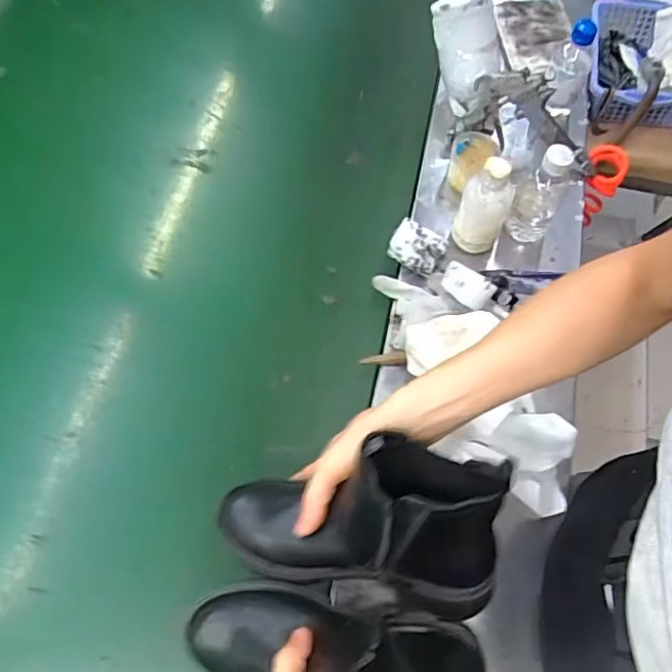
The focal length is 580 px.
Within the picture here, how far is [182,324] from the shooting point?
2.404ft

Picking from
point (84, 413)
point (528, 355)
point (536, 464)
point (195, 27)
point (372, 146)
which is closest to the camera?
point (528, 355)

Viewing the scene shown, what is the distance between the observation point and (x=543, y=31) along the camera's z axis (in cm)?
94.8

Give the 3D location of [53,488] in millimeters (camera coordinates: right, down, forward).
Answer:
(-314, 173, 665)

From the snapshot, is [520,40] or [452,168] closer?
[452,168]

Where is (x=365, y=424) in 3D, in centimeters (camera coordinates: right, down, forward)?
(2.4, 7.0, 44.9)

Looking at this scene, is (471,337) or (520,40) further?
(520,40)

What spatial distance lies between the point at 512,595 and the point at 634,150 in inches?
28.44

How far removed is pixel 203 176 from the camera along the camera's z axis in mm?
859

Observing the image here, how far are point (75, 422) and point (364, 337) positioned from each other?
35.5cm

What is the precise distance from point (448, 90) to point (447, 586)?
69.3 cm

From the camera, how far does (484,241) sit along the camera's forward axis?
72.8 cm

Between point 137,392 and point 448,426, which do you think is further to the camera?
point 137,392

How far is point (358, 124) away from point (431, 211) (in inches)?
8.48

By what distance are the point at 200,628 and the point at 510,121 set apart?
0.74 m

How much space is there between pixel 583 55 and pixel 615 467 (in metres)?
0.59

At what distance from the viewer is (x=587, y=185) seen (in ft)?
2.89

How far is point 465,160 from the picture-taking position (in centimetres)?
78.6

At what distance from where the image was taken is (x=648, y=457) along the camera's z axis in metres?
0.57

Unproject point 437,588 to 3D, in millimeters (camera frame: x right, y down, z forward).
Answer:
(80, 199, 439)

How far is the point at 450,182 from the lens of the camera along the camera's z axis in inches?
31.70

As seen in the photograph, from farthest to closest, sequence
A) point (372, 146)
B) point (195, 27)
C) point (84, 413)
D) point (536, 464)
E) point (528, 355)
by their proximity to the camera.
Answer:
1. point (195, 27)
2. point (372, 146)
3. point (84, 413)
4. point (536, 464)
5. point (528, 355)

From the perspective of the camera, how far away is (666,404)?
1.45 m
